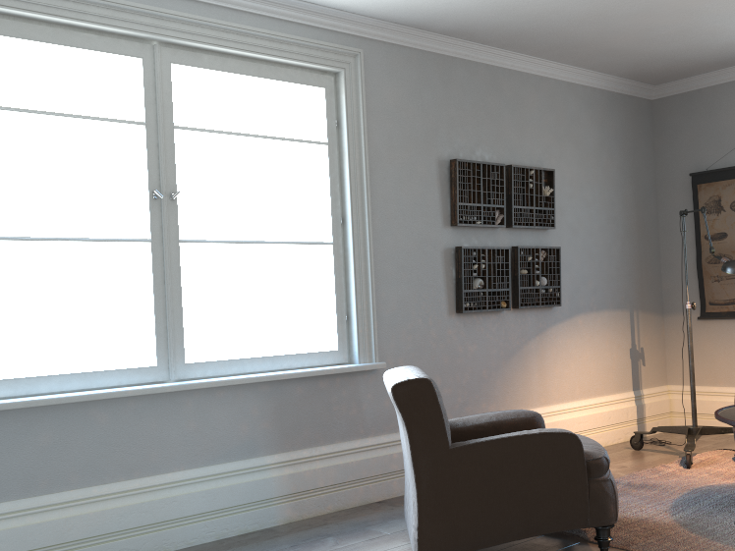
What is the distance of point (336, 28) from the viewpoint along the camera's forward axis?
4.92 m

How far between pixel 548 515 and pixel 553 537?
0.52m

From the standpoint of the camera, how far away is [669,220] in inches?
277

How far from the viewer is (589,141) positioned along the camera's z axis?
6529mm

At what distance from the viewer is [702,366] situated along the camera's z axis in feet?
22.5

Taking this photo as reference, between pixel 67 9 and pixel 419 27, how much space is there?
216 centimetres

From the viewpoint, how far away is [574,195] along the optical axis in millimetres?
6365

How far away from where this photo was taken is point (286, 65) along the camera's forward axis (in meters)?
4.75

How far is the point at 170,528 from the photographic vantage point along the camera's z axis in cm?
400

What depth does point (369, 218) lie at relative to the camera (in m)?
4.96

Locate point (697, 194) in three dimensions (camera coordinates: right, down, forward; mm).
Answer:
(2533, -617, 6828)

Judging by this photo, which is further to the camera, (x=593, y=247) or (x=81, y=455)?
(x=593, y=247)

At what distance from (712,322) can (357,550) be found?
406 cm

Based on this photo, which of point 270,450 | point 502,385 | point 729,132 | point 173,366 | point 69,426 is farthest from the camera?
point 729,132

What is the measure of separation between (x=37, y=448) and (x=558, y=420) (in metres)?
3.61

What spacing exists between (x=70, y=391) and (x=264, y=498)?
45.0 inches

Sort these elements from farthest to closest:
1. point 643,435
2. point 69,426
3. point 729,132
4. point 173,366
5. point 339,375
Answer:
point 729,132 > point 643,435 > point 339,375 > point 173,366 > point 69,426

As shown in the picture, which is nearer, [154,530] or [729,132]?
[154,530]

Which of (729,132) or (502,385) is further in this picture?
(729,132)

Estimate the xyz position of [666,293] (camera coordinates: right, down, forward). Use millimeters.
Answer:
(2390, 144, 7066)

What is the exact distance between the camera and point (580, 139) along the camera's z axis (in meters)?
6.45

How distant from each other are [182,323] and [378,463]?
1441 millimetres

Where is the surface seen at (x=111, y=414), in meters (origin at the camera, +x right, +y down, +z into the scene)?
(-1.16, 0.63, 3.88)
